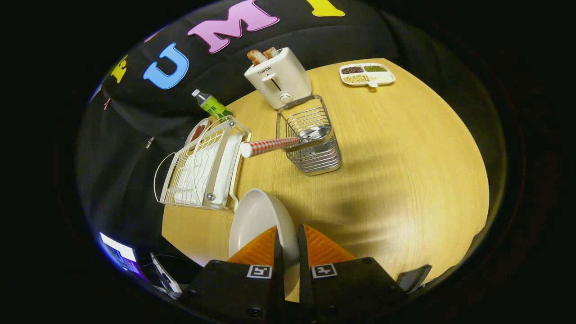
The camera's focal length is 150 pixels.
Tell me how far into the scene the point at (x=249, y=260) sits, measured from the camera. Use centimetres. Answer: About 7.8cm.
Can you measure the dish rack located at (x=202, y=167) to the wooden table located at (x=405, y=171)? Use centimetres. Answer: My estimate is 53.0cm.
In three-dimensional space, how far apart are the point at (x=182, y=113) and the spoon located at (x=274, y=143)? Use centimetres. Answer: About 91.2cm apart.
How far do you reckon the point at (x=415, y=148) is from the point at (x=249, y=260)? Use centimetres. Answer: About 28.3cm.
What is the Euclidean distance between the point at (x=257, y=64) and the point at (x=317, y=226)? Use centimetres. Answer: It's about 44.2cm.
